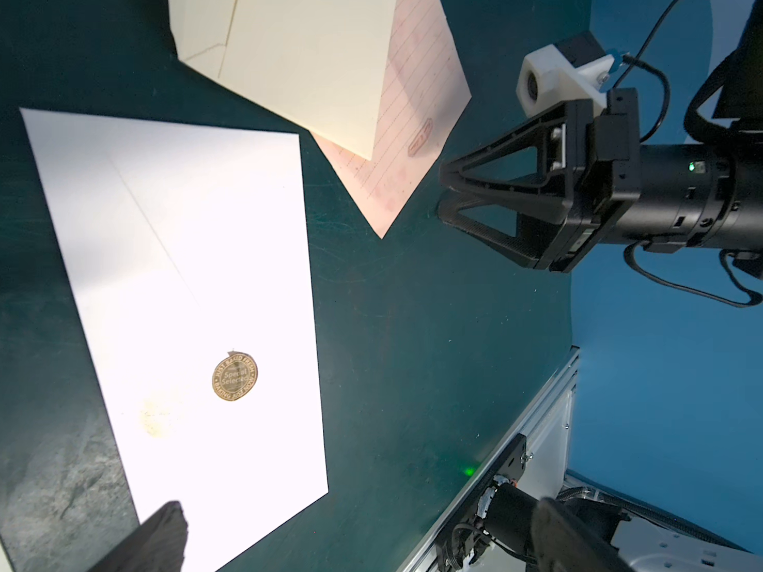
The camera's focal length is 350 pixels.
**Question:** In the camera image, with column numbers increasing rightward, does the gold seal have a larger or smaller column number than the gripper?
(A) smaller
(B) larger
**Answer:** (A) smaller

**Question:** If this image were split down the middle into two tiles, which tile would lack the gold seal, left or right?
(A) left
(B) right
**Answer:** (B) right

